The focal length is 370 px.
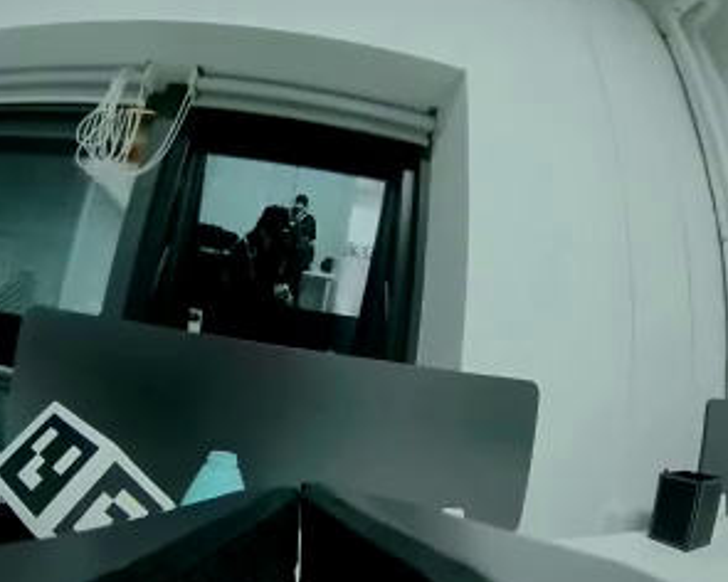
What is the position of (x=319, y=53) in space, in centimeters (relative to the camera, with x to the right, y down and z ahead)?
(-9.4, -59.8, 85.3)

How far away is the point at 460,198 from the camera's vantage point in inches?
33.17

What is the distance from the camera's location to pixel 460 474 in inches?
19.40

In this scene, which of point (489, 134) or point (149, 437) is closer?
point (149, 437)

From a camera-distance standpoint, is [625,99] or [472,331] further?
[625,99]

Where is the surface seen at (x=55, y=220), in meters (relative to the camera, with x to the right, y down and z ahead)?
(-1.140, -0.281, 1.108)

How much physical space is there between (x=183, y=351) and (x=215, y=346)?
4.5cm

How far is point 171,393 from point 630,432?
3.346ft

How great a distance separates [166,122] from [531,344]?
107.3cm

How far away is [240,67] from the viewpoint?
0.889 meters

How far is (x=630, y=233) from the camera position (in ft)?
3.084

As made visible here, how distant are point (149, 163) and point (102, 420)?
0.706 metres

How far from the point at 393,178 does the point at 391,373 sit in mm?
819

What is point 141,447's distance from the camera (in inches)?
16.79

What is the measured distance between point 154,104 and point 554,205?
1094 mm

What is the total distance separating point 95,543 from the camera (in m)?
0.054

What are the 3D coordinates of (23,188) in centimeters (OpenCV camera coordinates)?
(-131.4, -42.7, 108.6)

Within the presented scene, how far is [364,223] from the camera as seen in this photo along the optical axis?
125.7 cm

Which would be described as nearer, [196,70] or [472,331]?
[472,331]

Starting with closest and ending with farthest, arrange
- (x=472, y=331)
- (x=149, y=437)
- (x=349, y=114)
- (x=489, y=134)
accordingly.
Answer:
(x=149, y=437), (x=472, y=331), (x=489, y=134), (x=349, y=114)

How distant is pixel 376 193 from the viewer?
4.175ft

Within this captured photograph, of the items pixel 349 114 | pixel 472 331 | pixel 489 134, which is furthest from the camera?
pixel 349 114

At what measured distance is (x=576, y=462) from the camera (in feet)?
2.490
